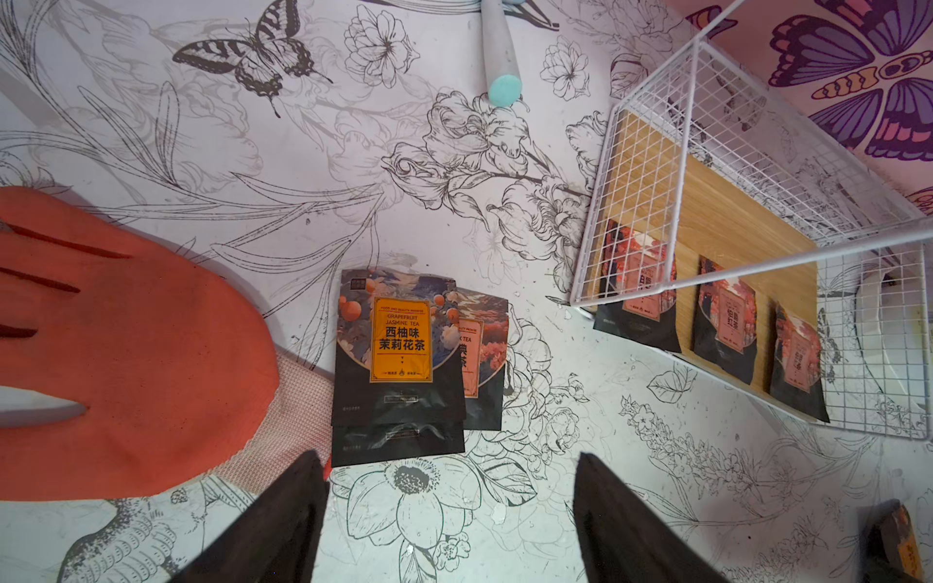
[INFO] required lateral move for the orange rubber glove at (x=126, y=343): left
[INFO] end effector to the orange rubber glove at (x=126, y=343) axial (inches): 3
